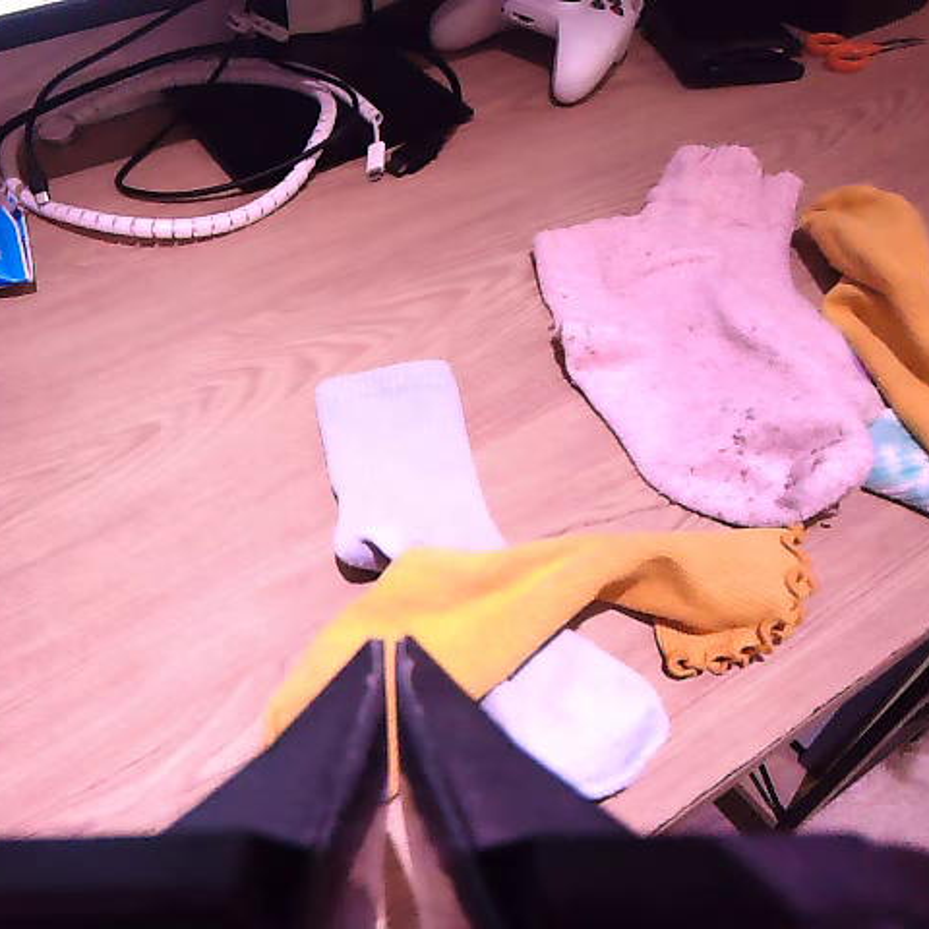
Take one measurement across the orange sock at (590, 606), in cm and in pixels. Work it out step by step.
True span ≈ 20.0 cm
Endpoints: (306, 652), (812, 571)
Span in pixels = sqrt((812 - 306)^2 + (652 - 571)^2) = 512 px
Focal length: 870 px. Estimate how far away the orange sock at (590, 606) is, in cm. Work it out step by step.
Depth = focal length * true span / span in pixels = 870 * 20.0 / 512 = 34.0 cm
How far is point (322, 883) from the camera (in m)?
0.080
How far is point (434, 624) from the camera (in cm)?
32.7
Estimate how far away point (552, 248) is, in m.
0.498
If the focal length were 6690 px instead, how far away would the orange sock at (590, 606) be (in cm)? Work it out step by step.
Depth = focal length * true span / span in pixels = 6690 * 20.0 / 512 = 261.3 cm
